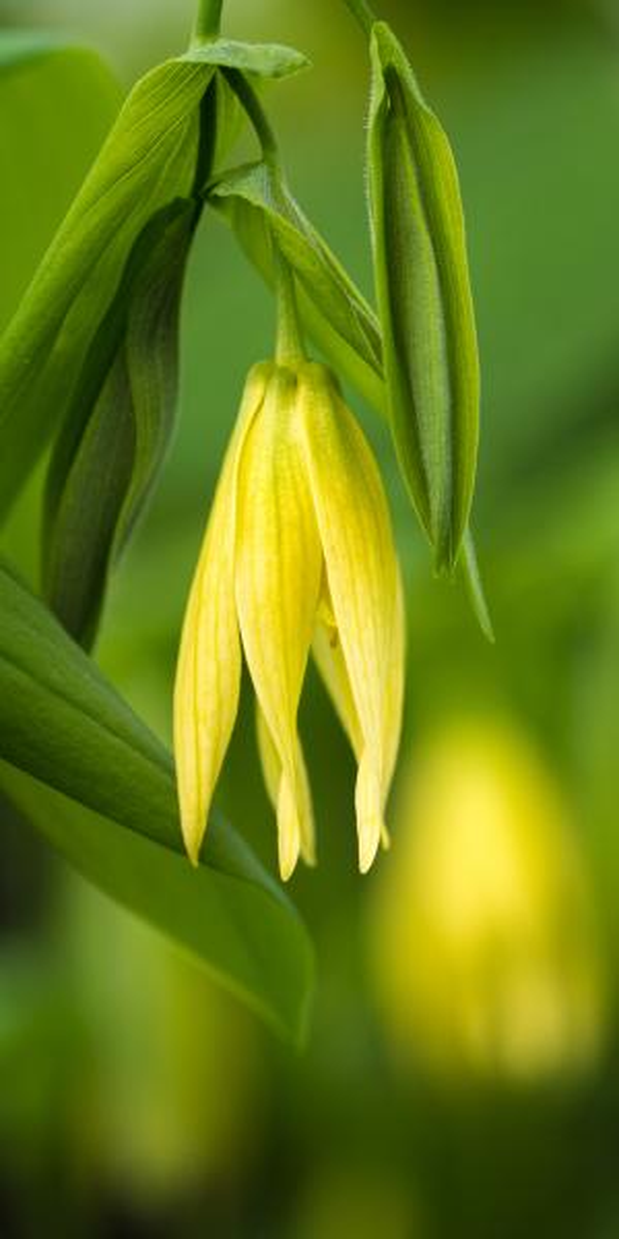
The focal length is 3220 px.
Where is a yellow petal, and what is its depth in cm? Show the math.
Pixel: (277, 583)
Edge pixels: (277, 372), (285, 872)
Apparent size = sqrt((285 - 277)^2 + (872 - 372)^2) = 500 px
True size: about 3.7 cm
Distance = focal length * true size / apparent size = 3220 * 3.7 / 500 = 23.8 cm
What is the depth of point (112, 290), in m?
0.251
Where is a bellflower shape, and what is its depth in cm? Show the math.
Pixel: (291, 606)
Edge pixels: (283, 874), (304, 362)
Apparent size = sqrt((304 - 283)^2 + (874 - 362)^2) = 512 px
True size: about 3.8 cm
Distance = focal length * true size / apparent size = 3220 * 3.8 / 512 = 23.9 cm
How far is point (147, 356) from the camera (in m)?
0.252
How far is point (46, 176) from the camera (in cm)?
29.9
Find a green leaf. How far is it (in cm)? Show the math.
Pixel: (421, 296)
Edge pixels: (384, 23), (450, 564)
Apparent size = sqrt((450 - 384)^2 + (564 - 23)^2) = 545 px
True size: about 3.9 cm
Distance = focal length * true size / apparent size = 3220 * 3.9 / 545 = 23.0 cm
